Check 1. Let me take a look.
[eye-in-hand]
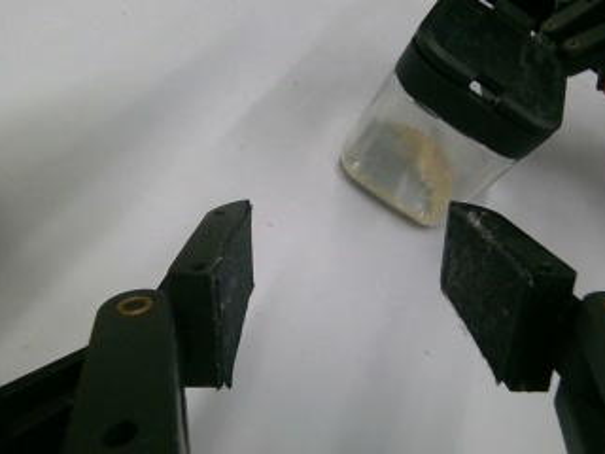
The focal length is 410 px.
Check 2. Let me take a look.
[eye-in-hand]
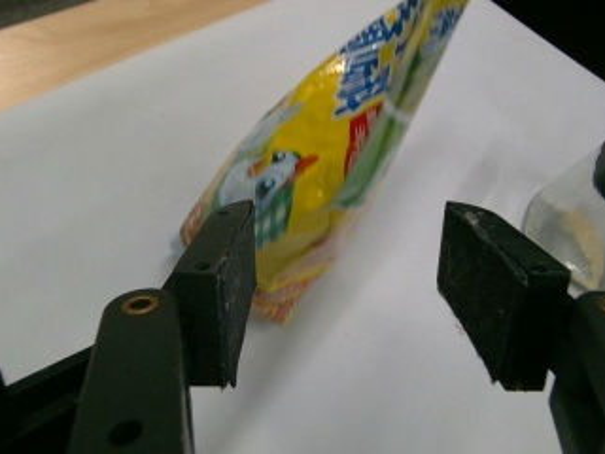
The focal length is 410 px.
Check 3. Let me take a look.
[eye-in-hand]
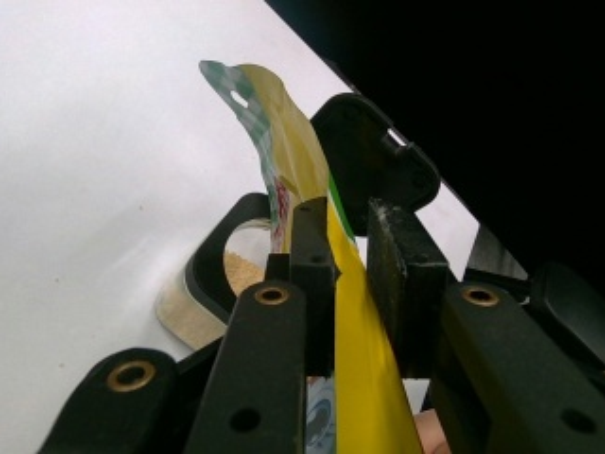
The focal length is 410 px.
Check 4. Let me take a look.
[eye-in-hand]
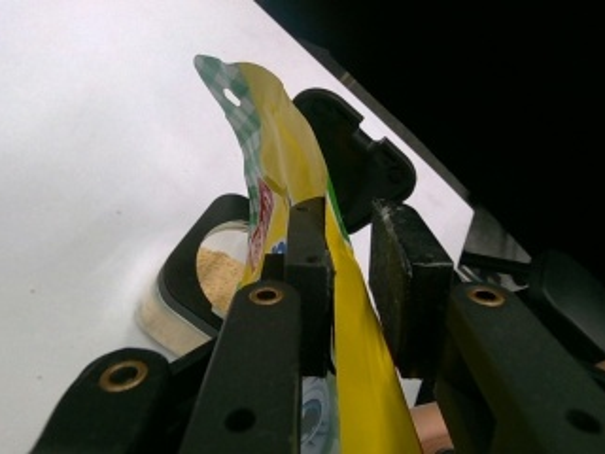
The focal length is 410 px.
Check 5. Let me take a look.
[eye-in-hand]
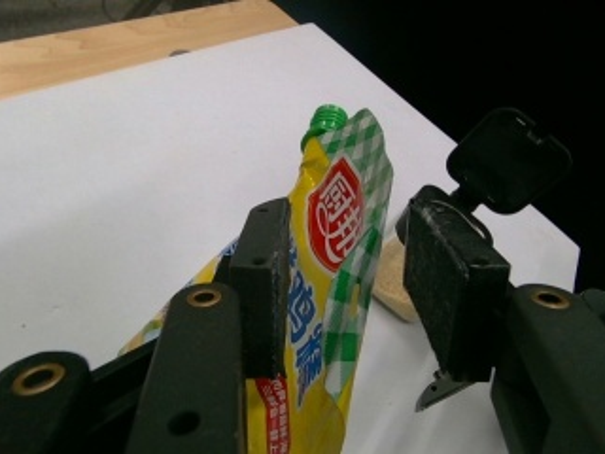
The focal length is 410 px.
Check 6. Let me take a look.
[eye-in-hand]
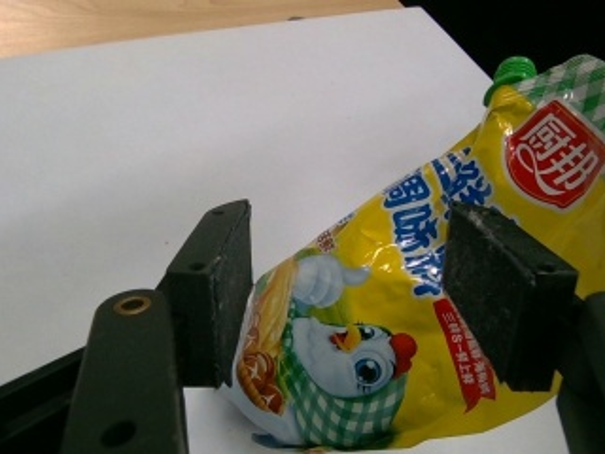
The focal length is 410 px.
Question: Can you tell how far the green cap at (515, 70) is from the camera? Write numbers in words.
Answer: Seventeen centimetres.

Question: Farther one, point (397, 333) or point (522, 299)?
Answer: Point (397, 333).

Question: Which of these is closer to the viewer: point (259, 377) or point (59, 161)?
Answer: Point (259, 377).

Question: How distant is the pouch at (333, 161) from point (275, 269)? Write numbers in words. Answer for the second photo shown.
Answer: Five centimetres.

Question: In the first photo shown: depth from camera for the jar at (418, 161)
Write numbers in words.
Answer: Twenty centimetres.

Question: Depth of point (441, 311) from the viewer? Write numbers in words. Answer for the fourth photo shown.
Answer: Eight centimetres.

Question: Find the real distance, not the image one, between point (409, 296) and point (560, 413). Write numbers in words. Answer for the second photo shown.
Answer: Eighteen centimetres.

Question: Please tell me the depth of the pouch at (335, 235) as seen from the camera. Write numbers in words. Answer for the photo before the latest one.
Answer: Fourteen centimetres.

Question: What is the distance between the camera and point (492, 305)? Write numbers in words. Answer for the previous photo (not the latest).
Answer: Eight centimetres.

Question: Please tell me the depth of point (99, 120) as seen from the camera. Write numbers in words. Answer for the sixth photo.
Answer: Twenty-seven centimetres.

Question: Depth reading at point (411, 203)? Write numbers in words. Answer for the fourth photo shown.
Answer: Forty-three centimetres.

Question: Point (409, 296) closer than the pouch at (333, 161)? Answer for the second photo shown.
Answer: Nope.

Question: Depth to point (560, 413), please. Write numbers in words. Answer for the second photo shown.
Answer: Seven centimetres.

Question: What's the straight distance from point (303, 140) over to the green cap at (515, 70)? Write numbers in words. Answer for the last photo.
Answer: Nineteen centimetres.

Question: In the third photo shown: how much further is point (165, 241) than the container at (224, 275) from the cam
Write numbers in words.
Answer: Eight centimetres.

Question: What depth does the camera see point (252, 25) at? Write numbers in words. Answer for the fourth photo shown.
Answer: Forty-two centimetres.

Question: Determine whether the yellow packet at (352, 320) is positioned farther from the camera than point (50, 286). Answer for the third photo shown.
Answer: Nope.

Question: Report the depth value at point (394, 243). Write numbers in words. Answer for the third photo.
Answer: Nine centimetres.

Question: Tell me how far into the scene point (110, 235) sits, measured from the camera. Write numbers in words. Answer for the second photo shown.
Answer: Twenty-one centimetres.

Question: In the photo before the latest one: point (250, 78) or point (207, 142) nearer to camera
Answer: Point (207, 142).

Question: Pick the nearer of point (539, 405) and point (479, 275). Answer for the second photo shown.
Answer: Point (479, 275).

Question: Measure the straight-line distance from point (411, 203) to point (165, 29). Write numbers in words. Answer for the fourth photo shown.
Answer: Twenty-nine centimetres.

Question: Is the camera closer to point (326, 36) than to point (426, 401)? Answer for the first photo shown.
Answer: Nope.

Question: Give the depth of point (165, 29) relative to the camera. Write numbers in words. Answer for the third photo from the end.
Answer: Thirty-six centimetres.

